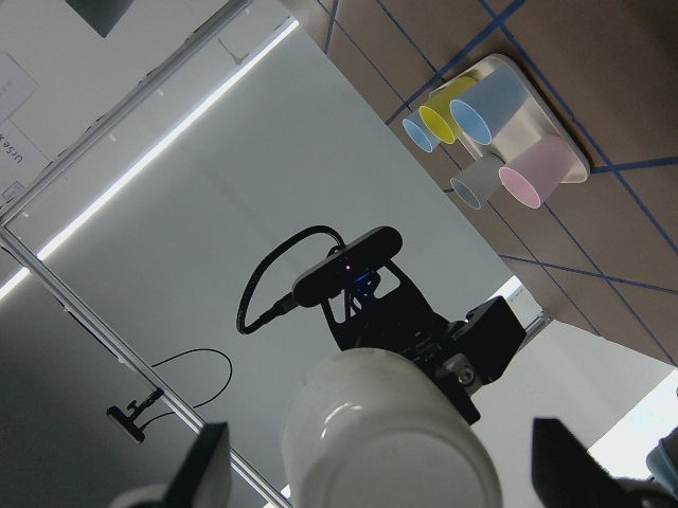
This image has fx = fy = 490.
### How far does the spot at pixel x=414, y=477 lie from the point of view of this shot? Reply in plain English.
By my estimate, the spot at pixel x=414, y=477 is 18.7 cm from the camera.

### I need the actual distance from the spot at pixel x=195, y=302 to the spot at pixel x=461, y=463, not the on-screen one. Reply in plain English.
The distance of the spot at pixel x=195, y=302 from the spot at pixel x=461, y=463 is about 237.7 cm.

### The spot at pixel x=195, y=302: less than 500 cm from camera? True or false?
true

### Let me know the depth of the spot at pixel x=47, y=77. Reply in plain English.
Measured from the camera, the spot at pixel x=47, y=77 is 231.9 cm away.

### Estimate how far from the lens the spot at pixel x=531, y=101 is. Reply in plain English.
Looking through the camera, the spot at pixel x=531, y=101 is about 65.6 cm away.

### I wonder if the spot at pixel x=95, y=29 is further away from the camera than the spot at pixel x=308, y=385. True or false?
true

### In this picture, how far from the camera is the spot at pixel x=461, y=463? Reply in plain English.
The camera is separated from the spot at pixel x=461, y=463 by 18.6 cm.

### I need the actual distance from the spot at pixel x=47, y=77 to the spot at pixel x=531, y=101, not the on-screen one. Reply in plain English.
The spot at pixel x=47, y=77 and the spot at pixel x=531, y=101 are 242.2 cm apart.

